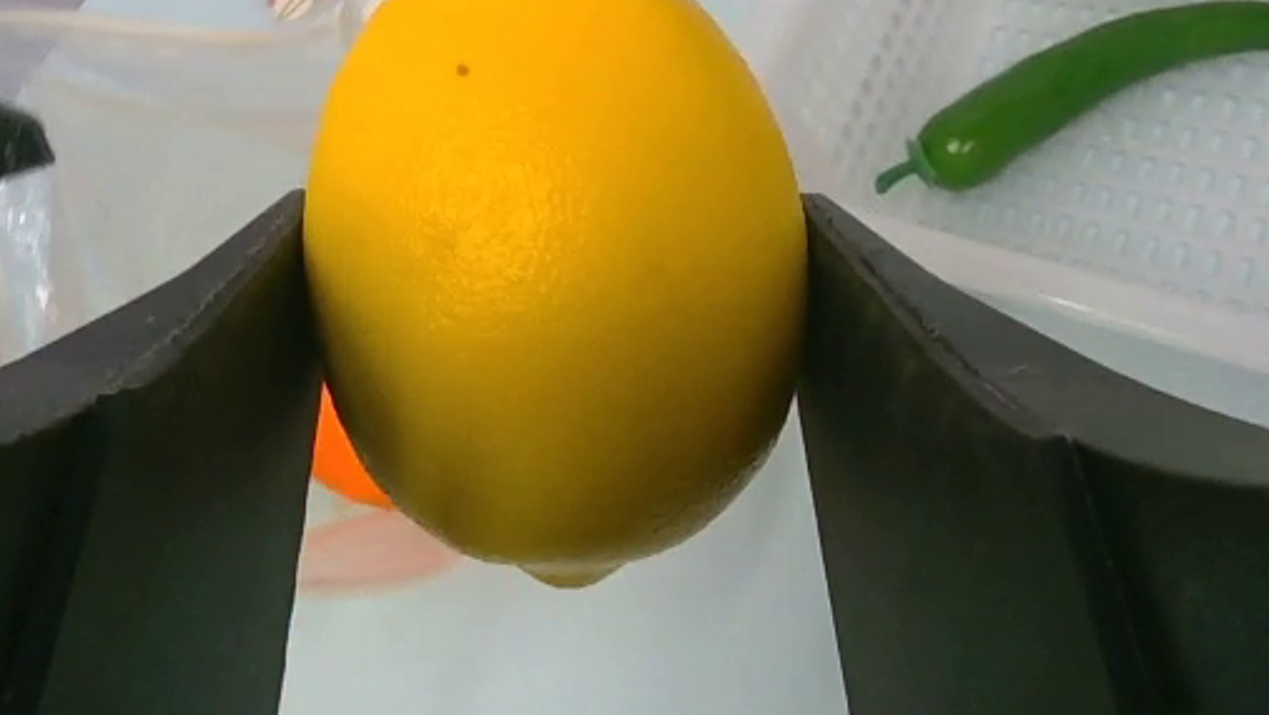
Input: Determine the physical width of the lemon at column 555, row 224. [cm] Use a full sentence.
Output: The span of the lemon at column 555, row 224 from edge to edge is 6.2 cm.
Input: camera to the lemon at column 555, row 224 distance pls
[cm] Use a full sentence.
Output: Judging by eye, the lemon at column 555, row 224 is 10.0 cm from the camera.
